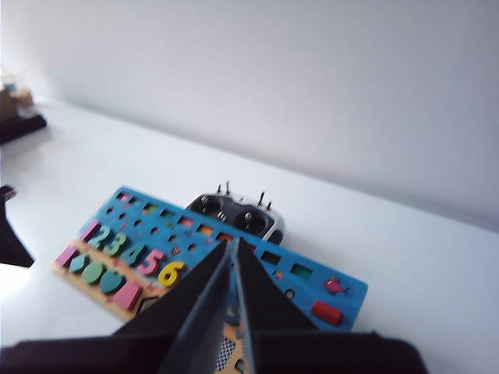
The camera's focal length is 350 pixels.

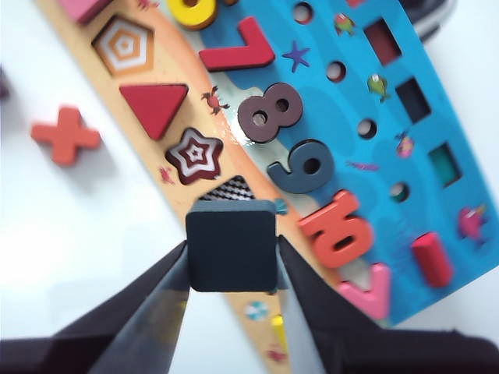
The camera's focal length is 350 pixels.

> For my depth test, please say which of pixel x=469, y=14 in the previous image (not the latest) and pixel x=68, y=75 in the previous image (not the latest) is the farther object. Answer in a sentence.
Of pixel x=469, y=14 in the previous image (not the latest) and pixel x=68, y=75 in the previous image (not the latest), the camera is farther from pixel x=68, y=75 in the previous image (not the latest).
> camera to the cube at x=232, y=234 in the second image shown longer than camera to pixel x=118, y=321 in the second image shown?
Yep.
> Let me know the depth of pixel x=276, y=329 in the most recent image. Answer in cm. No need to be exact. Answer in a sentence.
The distance from the camera to pixel x=276, y=329 in the most recent image comes out to 24 cm.
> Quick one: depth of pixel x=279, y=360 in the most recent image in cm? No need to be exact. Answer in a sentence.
Pixel x=279, y=360 in the most recent image is at a depth of 25 cm.
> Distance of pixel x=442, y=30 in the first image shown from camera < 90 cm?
Yep.
